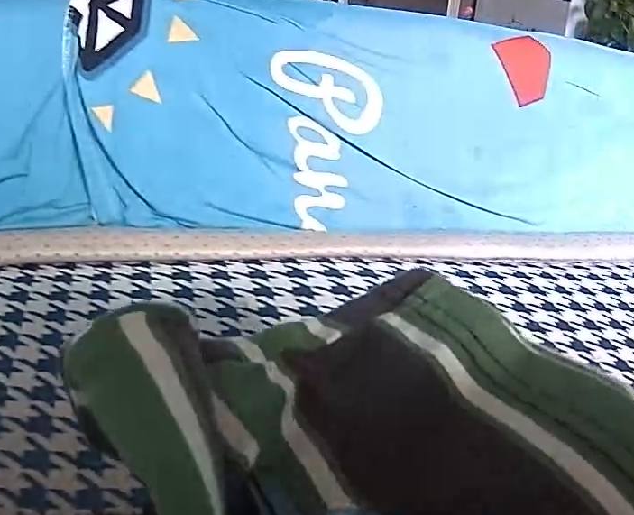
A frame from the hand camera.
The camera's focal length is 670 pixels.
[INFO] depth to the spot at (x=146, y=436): 11.1 cm.
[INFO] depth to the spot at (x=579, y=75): 53.0 cm.
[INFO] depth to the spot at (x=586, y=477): 12.8 cm.
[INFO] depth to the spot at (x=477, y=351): 17.1 cm.
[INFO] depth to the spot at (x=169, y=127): 43.7 cm.
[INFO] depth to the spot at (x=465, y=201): 51.3 cm.
